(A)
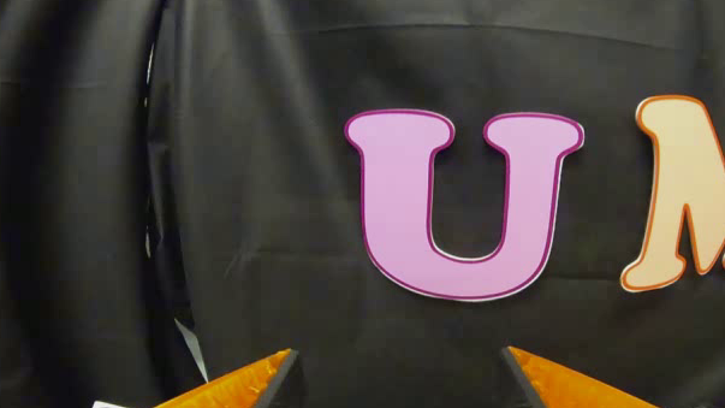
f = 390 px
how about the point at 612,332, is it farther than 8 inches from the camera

Yes

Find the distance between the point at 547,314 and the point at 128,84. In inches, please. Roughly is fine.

About 26 inches

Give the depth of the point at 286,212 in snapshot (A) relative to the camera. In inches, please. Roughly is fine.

About 20 inches

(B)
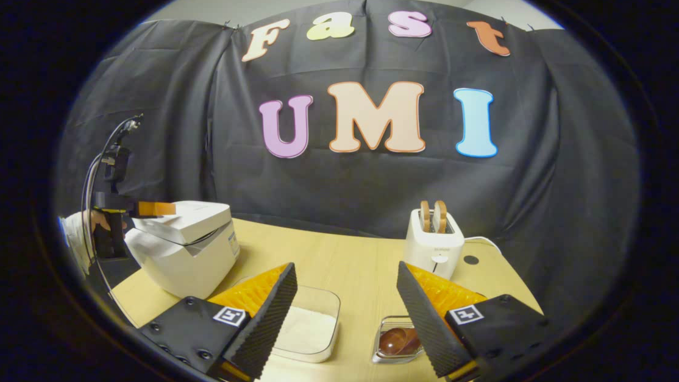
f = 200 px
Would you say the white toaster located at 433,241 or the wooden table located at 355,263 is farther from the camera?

The wooden table

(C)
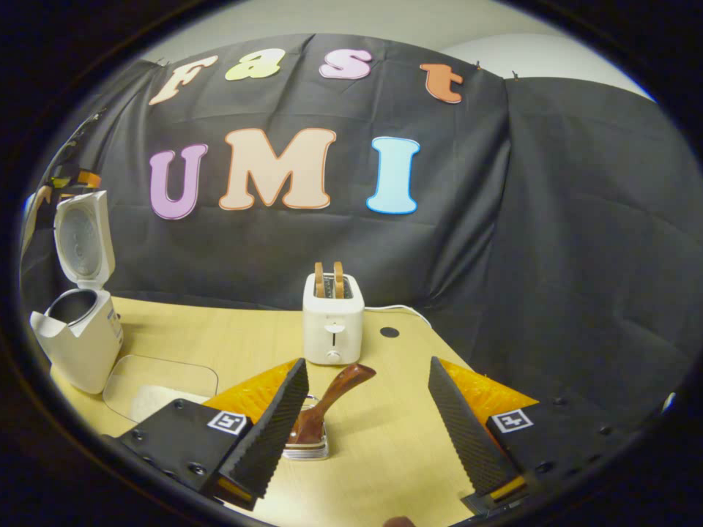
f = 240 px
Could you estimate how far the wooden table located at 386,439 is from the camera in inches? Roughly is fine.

About 11 inches

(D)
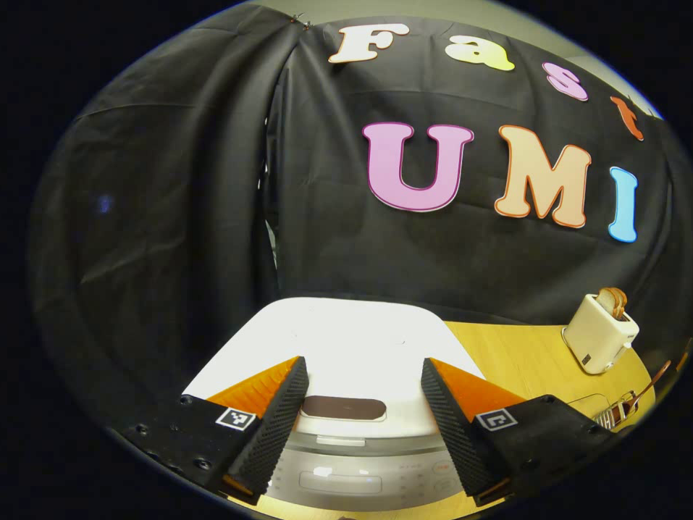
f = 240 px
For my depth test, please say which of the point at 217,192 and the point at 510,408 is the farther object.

The point at 217,192

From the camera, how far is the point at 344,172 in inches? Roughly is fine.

About 24 inches

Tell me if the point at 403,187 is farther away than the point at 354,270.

No

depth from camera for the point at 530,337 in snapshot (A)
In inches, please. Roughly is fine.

About 18 inches

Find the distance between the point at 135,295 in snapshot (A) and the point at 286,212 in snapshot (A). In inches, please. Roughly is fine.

About 11 inches

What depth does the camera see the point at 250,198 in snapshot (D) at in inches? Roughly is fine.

About 24 inches

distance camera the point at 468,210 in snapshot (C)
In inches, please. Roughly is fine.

About 33 inches

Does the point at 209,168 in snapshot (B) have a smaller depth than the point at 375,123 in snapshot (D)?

No

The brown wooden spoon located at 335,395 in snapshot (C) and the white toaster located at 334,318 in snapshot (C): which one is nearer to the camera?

The brown wooden spoon

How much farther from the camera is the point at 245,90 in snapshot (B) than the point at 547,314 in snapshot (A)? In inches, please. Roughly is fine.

13 inches

